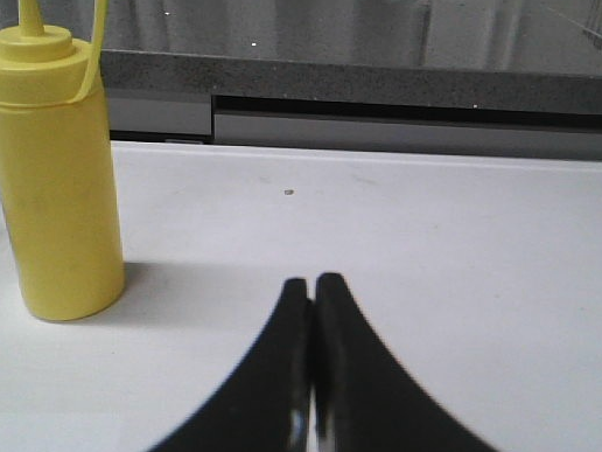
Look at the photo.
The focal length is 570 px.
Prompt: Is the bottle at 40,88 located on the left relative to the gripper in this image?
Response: yes

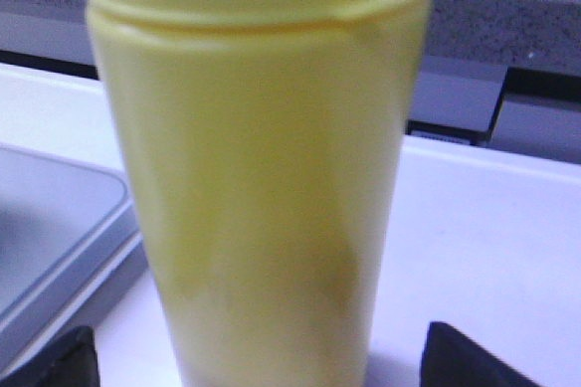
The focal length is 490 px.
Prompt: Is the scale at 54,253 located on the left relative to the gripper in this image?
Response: yes

